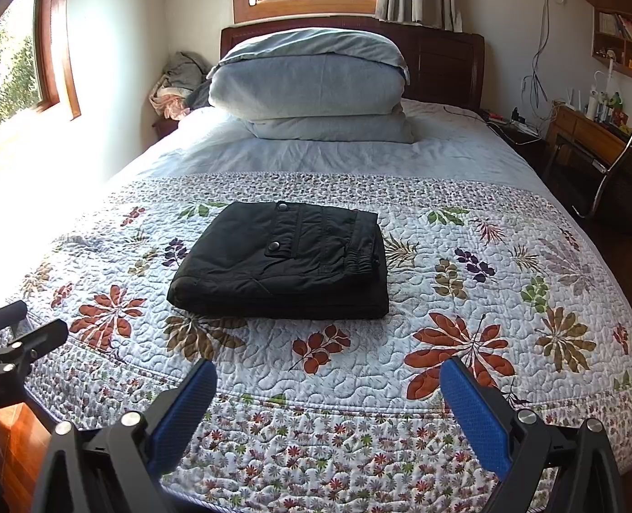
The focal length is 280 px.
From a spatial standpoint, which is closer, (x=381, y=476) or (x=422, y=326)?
(x=381, y=476)

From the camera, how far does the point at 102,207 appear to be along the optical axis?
29.13 inches

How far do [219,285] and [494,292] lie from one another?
460mm

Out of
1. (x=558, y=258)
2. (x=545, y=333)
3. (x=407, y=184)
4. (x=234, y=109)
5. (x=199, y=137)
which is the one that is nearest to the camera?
(x=545, y=333)

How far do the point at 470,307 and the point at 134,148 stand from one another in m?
2.188

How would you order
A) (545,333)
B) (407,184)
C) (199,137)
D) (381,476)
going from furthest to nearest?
(199,137) > (407,184) > (545,333) > (381,476)

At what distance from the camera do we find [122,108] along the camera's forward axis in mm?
1377

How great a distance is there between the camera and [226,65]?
843 millimetres

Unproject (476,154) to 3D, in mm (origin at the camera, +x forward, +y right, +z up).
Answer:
(912, 623, 417)

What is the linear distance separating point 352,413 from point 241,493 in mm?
177

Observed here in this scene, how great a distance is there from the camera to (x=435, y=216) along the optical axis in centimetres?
60.4

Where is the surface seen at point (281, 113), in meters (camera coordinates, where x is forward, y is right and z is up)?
(0.948, -0.135, 0.545)

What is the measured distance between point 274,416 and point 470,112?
203.1 centimetres

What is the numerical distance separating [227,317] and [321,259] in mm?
181

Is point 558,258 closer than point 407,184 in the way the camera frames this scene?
Yes

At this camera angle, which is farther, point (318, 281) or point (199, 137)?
point (199, 137)

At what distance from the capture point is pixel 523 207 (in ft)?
2.047

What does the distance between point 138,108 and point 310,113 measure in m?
1.532

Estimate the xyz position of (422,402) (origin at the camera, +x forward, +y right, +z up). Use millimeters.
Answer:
(299, 136, -184)

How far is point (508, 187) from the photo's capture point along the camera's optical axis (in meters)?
0.712

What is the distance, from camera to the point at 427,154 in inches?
35.33

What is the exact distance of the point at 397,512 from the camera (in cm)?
20.4

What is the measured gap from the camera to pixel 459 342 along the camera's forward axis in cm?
35.9
